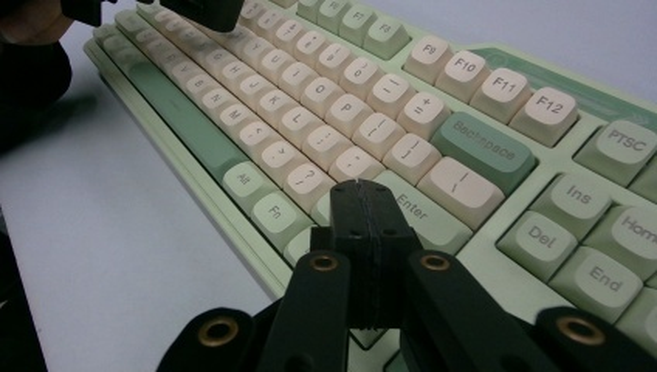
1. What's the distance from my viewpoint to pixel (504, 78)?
Estimated at 137 mm.
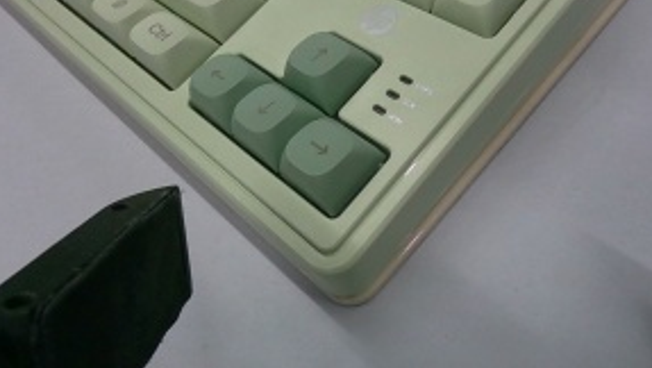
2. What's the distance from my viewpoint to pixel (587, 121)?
Estimated at 123 mm.
